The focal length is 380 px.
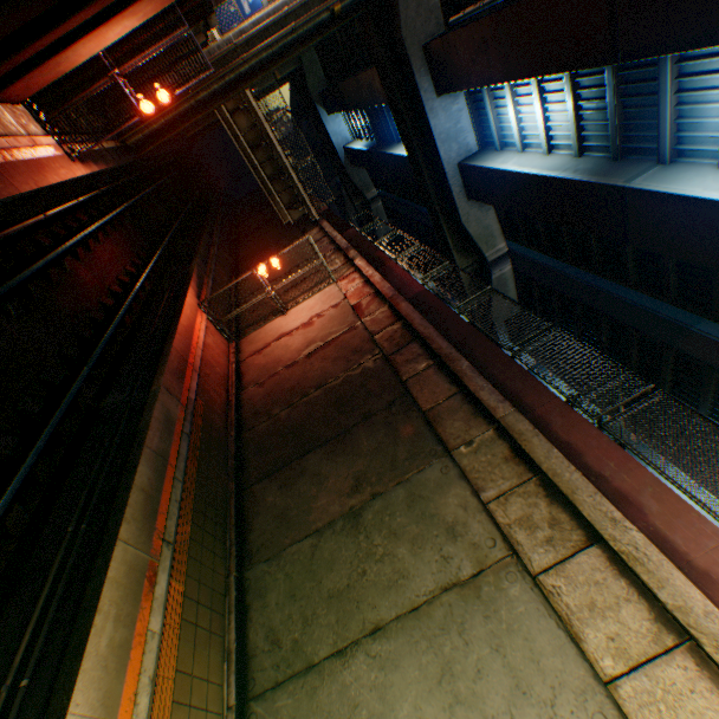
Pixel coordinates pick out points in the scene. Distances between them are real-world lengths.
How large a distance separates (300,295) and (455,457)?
10.1 meters

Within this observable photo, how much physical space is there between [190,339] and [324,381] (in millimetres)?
4557

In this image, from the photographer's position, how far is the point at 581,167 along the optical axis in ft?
45.6

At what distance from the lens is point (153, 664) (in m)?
4.91

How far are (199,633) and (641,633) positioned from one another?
6007 millimetres

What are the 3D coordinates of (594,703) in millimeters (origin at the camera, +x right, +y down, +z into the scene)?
(2538, 3726, 4163)

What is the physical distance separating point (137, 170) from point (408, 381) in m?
19.8

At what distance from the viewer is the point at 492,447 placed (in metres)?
6.83

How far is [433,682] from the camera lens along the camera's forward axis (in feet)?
16.0

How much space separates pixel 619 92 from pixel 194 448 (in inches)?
633

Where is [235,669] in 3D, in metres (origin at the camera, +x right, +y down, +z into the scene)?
(-1.95, 4.89, 5.94)

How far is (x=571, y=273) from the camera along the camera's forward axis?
2180 centimetres

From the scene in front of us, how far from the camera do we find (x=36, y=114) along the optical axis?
1024 cm

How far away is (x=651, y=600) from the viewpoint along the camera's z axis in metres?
4.51

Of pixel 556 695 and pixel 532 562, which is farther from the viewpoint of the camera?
pixel 532 562

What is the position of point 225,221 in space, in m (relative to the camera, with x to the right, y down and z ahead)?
(-11.17, -11.40, 31.13)

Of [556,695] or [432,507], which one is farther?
[432,507]

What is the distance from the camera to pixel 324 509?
7546mm

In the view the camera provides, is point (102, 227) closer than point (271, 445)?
No

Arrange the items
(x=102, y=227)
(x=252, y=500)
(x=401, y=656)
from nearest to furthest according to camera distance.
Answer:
(x=401, y=656) → (x=252, y=500) → (x=102, y=227)

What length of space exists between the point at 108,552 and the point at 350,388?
6.01 metres

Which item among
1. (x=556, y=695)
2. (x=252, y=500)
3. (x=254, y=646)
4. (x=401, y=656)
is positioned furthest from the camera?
(x=252, y=500)

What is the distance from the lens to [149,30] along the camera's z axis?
10.4 meters
